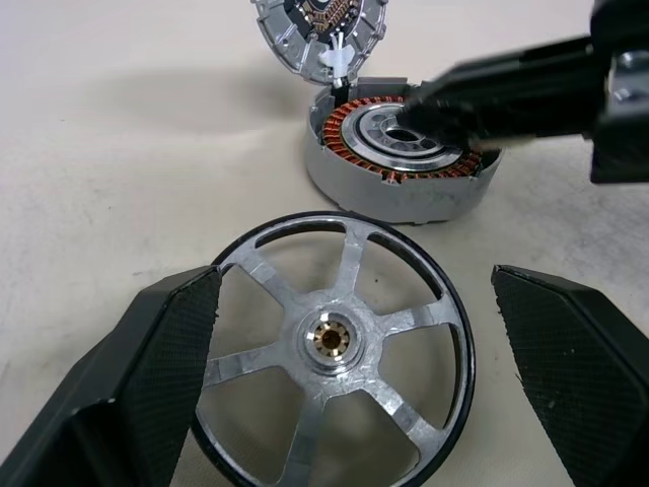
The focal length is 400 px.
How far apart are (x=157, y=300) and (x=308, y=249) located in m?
0.099

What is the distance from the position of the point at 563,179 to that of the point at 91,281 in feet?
0.754

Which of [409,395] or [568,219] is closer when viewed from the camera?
[409,395]

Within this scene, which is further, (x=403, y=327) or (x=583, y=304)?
(x=403, y=327)

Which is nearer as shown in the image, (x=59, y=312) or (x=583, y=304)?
(x=583, y=304)

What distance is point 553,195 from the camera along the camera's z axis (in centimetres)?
20.1

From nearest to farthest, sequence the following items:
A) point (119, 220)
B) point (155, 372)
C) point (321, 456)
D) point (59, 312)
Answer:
1. point (155, 372)
2. point (321, 456)
3. point (59, 312)
4. point (119, 220)

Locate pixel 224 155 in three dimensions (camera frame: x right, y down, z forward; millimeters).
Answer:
(-50, -46, 208)

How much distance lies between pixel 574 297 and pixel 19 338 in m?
0.163

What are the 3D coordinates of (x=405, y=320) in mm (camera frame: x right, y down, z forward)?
(25, 23, 119)

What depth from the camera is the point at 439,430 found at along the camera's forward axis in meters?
0.107

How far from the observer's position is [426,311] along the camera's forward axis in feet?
0.400

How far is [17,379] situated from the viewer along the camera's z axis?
0.410 feet

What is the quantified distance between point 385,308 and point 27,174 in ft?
0.583

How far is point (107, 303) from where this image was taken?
14.5 centimetres

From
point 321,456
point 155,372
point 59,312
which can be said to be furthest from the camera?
point 59,312

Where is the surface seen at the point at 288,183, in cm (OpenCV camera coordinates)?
(-1.6, -3.1, 19.8)

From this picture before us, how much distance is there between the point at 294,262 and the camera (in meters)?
0.164

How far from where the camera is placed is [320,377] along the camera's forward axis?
11.0 centimetres

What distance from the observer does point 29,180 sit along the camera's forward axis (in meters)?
0.186

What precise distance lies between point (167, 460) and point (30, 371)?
0.086m

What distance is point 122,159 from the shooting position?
0.655ft

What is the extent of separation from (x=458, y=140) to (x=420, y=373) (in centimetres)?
9.6
